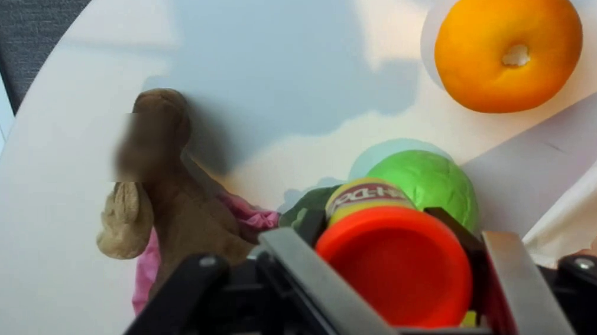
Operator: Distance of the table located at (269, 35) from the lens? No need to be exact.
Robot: From the viewpoint of this photo, the table located at (269, 35) is 29 centimetres away.
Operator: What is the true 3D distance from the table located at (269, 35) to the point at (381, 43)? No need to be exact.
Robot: As the crow flies, the table located at (269, 35) to the point at (381, 43) is 7 centimetres.
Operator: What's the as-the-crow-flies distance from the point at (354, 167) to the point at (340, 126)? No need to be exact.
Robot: The point at (340, 126) lies at a distance from the point at (354, 167) of about 3 centimetres.
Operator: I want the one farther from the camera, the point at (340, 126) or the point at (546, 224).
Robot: Measured from the camera, the farther of the point at (340, 126) and the point at (546, 224) is the point at (340, 126).
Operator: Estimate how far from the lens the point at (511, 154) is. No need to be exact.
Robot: The distance from the camera to the point at (511, 154) is 31 centimetres.
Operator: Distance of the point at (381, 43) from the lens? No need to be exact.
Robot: The point at (381, 43) appears at a camera distance of 29 centimetres.
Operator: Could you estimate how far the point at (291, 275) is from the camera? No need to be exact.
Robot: The estimated depth of the point at (291, 275) from the camera is 11 centimetres.
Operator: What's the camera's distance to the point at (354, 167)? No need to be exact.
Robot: The depth of the point at (354, 167) is 33 centimetres.
